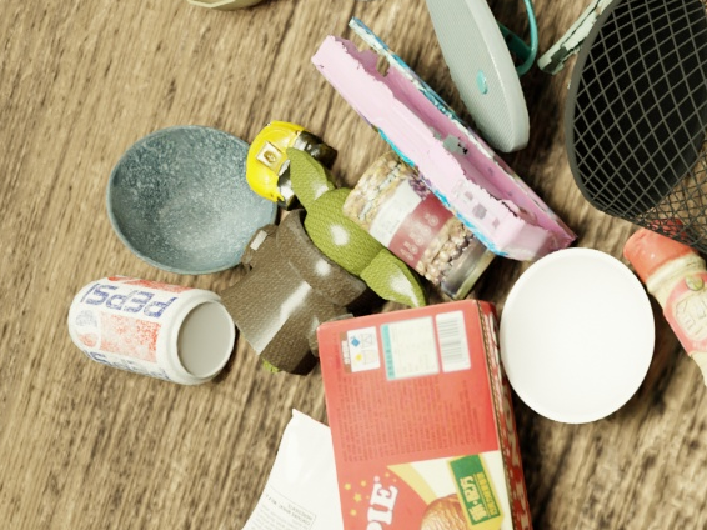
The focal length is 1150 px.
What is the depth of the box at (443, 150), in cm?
80.5
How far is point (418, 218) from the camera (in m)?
0.77
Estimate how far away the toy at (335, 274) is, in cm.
86.3
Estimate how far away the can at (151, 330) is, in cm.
96.2
